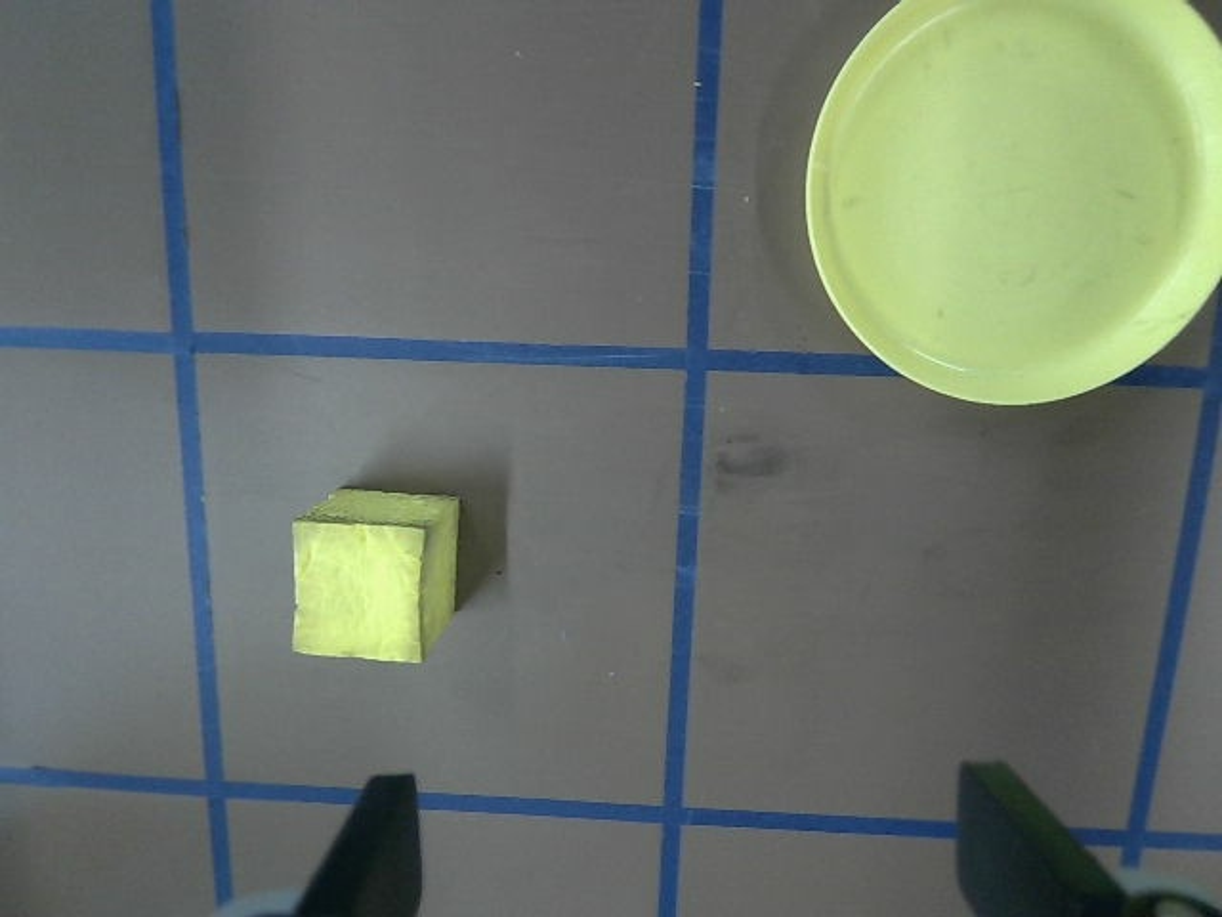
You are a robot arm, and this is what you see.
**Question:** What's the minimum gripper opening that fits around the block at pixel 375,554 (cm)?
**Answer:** 7.7 cm.

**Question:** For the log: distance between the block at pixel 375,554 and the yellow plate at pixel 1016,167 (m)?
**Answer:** 0.323 m.

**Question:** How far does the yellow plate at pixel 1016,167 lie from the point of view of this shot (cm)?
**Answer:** 38.2 cm.

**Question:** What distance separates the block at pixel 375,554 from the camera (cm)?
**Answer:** 37.5 cm.

